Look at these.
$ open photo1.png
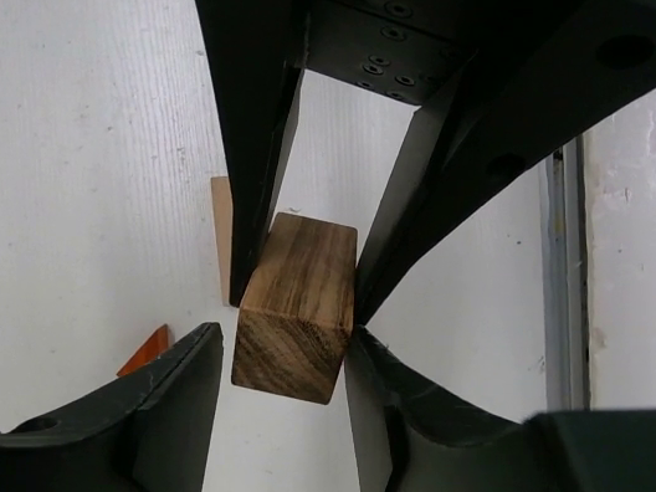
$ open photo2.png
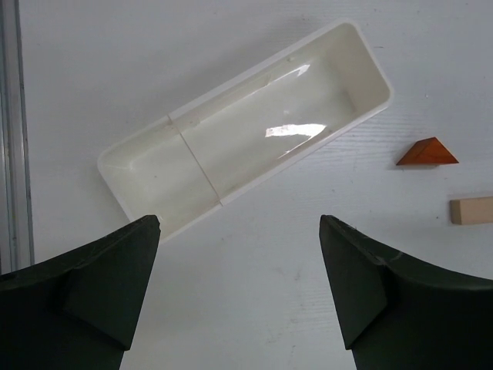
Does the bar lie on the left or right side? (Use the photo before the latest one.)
left

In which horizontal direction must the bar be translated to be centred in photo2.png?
left

